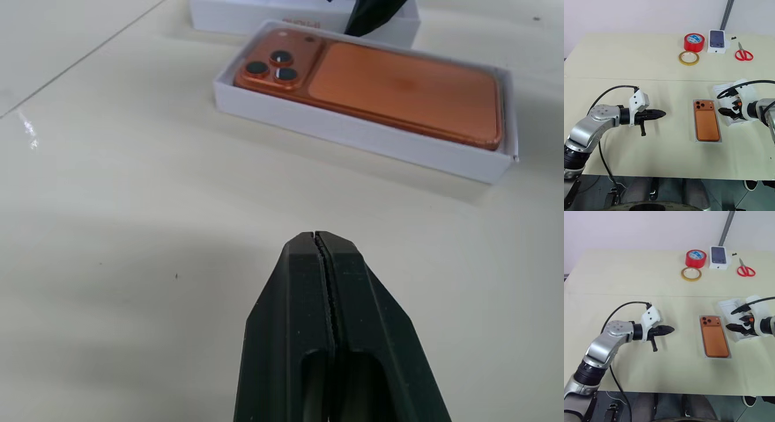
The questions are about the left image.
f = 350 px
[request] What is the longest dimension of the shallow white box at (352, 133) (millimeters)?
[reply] 183mm
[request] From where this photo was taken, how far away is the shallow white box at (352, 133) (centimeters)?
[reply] 20.5cm
